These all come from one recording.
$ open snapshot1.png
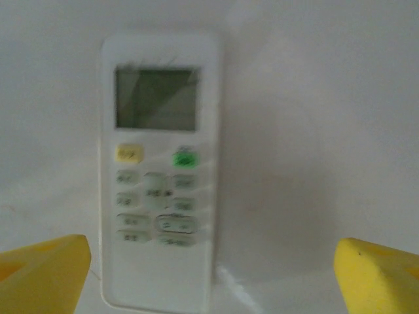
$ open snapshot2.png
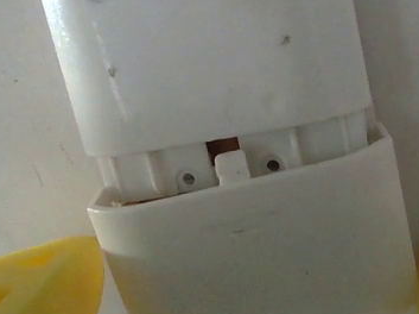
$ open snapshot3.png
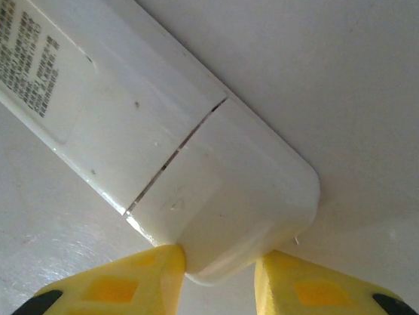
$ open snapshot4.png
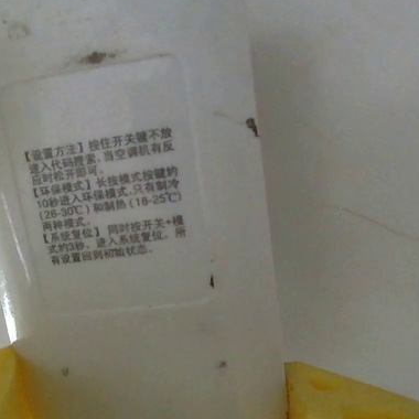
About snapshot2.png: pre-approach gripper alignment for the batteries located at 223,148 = 0.006 m to the left, 0.028 m up
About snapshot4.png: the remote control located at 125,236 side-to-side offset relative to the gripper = 0.007 m to the left
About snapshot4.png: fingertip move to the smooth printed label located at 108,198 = 0.009 m to the left, 0.043 m up, 0.000 m back
